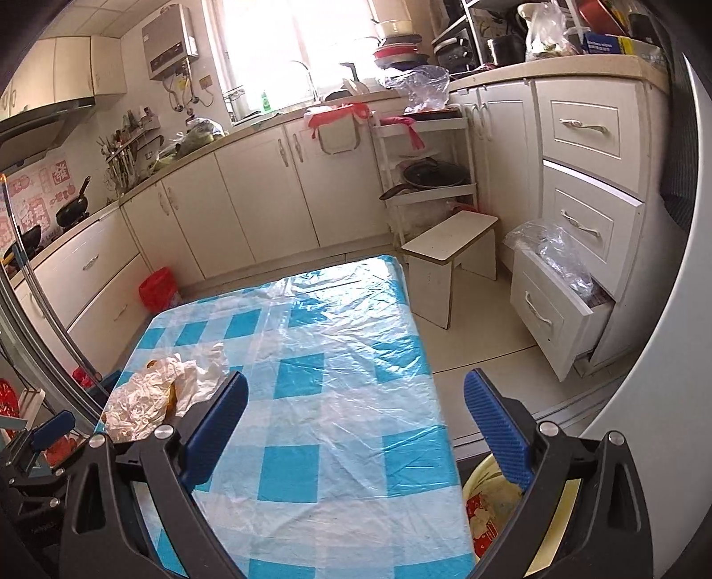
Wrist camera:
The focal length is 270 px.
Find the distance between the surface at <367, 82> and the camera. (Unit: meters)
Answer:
~1.265m
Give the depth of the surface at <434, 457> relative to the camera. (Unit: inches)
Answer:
~7.1in
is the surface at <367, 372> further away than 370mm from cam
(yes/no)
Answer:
No
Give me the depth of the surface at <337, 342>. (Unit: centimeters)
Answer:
~31.7cm
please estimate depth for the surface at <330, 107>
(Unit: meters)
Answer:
~0.931m
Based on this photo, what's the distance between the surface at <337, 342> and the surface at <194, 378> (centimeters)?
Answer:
~18.9cm
